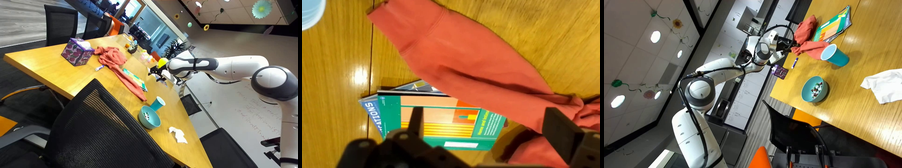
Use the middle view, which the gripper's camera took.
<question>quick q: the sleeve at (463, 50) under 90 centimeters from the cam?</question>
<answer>Yes.</answer>
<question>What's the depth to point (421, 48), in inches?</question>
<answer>~14 inches.</answer>
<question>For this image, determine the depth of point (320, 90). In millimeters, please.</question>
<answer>~421 millimeters.</answer>
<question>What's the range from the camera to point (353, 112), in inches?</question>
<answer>~18 inches.</answer>
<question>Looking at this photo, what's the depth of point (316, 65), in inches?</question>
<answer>~15 inches.</answer>
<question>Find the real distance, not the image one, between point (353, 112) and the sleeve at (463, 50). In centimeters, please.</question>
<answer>~28 centimeters.</answer>
